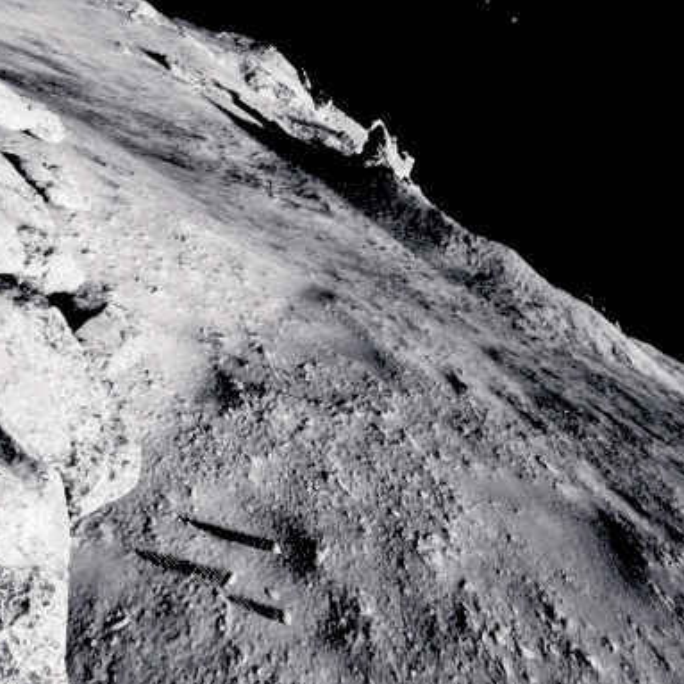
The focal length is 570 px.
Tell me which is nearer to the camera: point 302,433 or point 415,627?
point 415,627

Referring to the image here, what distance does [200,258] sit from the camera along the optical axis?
541 centimetres

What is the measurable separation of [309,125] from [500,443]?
155 ft

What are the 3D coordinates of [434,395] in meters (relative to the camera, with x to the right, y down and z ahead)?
(0.89, 0.48, 5.52)

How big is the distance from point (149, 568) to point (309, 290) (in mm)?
4987

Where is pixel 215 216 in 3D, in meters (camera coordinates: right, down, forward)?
(-1.89, -1.89, 8.38)

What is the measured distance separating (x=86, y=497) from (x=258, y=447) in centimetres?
131

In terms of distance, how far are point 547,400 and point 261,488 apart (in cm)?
614

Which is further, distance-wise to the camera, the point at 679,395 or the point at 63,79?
the point at 679,395

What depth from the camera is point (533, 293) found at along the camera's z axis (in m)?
27.4

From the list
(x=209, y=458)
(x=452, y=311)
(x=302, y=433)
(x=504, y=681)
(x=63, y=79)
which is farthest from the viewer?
(x=63, y=79)

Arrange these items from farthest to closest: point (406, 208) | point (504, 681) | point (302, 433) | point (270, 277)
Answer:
point (406, 208) → point (270, 277) → point (302, 433) → point (504, 681)

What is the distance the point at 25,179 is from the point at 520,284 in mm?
26295

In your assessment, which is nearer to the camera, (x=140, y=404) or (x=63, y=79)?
(x=140, y=404)

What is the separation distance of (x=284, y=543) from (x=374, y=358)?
10.3 ft

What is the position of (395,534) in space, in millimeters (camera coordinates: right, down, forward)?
(289, 1013, 3189)

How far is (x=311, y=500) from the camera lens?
313cm

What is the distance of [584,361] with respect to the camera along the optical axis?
57.9 feet

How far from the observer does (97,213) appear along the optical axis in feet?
15.2

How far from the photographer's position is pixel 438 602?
2851mm

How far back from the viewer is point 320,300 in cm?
678

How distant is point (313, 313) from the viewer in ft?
20.3

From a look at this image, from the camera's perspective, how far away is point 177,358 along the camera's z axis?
12.3 ft
